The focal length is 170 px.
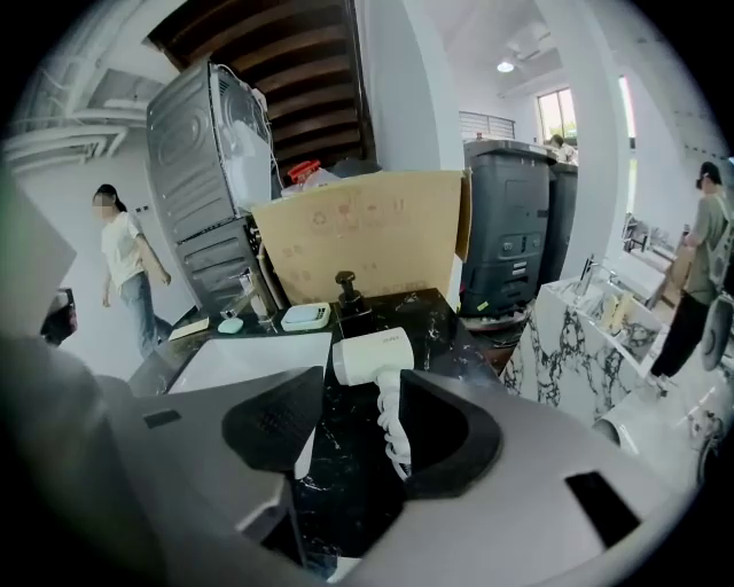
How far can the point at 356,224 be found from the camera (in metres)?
0.390

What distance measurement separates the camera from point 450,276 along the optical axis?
0.504 m

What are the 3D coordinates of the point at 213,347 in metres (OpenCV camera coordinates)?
(-0.487, 0.195, 0.437)

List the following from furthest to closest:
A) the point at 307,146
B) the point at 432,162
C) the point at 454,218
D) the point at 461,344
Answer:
the point at 307,146
the point at 432,162
the point at 454,218
the point at 461,344

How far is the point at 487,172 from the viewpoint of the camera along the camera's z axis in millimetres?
567

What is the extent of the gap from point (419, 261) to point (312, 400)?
0.438 metres

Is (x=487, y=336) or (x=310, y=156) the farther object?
(x=310, y=156)

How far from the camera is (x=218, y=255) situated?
672 millimetres

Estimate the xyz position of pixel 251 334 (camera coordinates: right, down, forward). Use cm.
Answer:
(-32.6, 13.5, 43.9)

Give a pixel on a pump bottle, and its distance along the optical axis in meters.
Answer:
[344, 292], 0.334 meters

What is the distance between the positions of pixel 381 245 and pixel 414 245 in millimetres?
87

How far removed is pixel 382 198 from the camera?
1.182 ft

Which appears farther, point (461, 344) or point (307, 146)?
point (307, 146)

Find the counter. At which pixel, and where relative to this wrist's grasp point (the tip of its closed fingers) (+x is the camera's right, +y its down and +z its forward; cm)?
(443, 327), offset (17.5, 3.2, 24.1)

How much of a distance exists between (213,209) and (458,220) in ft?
3.024

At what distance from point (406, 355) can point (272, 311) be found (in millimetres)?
429

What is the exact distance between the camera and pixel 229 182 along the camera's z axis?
0.541 metres

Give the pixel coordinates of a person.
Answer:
[120, 268]

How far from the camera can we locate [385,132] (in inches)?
43.87

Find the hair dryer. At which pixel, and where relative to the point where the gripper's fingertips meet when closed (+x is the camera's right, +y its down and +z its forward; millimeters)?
(369, 354), offset (14, 45, 135)

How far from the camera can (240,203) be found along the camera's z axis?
1.982ft
